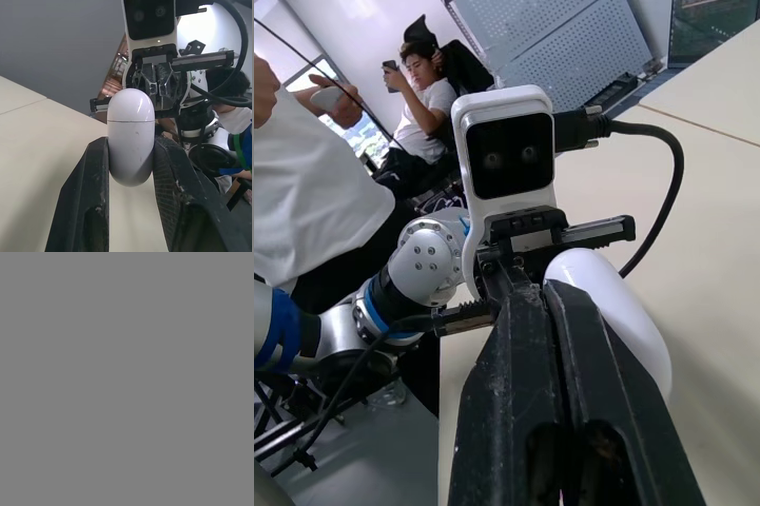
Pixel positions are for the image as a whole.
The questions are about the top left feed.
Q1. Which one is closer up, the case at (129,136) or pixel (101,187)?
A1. Pixel (101,187).

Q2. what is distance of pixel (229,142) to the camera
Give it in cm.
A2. 34.2cm.

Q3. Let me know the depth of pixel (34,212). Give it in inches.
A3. 9.2in.

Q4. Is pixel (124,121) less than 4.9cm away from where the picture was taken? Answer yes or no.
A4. No.

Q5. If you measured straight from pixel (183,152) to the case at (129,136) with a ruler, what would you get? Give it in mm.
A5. 21mm.

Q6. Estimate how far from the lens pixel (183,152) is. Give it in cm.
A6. 7.8cm.

